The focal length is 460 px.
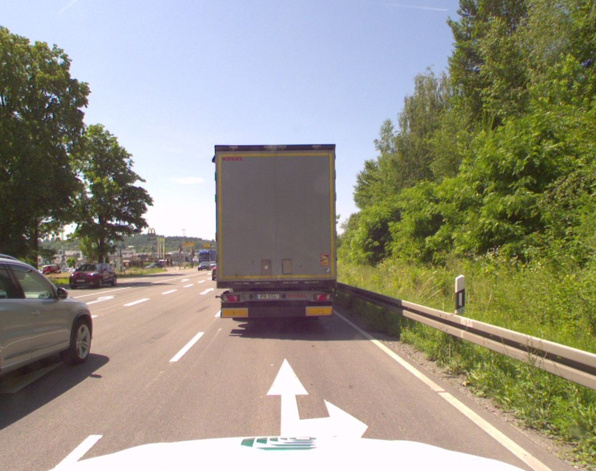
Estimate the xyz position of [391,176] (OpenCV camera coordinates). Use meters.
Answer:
(7.29, -4.55, 37.94)

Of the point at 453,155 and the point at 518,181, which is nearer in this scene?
the point at 518,181

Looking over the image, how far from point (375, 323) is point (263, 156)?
14.5ft

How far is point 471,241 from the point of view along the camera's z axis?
17194mm

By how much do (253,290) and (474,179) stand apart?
9.04m

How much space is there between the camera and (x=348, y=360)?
7.14 meters

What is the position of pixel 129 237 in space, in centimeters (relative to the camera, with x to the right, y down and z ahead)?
(-2286, 24, 6115)

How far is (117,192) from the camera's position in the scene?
50529 millimetres

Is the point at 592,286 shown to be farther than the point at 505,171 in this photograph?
No

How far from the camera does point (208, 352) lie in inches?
307

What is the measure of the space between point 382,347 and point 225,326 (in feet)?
12.0

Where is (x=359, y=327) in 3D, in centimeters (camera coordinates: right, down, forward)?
(136, 209, 1064)

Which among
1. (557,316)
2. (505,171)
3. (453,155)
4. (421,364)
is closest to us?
(421,364)

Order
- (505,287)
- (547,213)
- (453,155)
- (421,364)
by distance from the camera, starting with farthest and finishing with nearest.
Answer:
(453,155) → (547,213) → (505,287) → (421,364)

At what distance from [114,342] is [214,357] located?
263 cm

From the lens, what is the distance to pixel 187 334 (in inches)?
386

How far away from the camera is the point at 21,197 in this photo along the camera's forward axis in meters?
29.4

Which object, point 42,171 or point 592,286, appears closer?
point 592,286

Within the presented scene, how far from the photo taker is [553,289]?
32.0 ft

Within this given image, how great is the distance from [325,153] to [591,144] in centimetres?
1145

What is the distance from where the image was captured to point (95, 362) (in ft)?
23.1

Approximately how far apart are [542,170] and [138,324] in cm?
1286

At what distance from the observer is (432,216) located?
21780 millimetres
